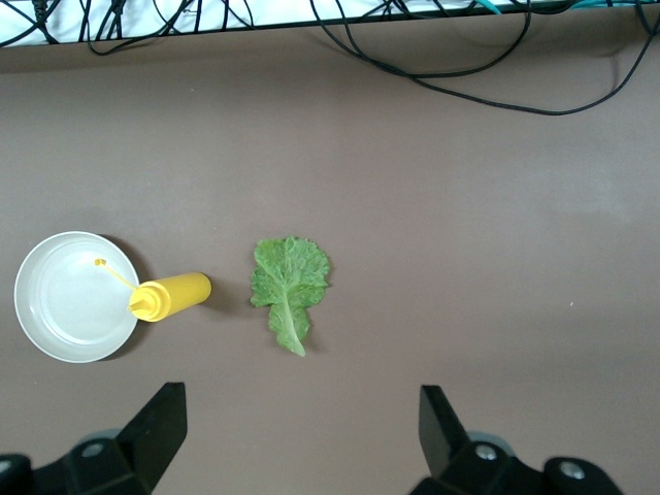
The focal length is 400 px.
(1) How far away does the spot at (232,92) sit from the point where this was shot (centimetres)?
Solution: 59.3 cm
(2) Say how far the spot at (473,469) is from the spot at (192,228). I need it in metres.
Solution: 0.568 m
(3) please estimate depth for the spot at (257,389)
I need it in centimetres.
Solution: 60.2 cm
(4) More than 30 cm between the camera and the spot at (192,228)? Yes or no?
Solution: yes
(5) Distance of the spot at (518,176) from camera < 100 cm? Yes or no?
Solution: yes
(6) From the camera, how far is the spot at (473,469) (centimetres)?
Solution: 9.8 cm
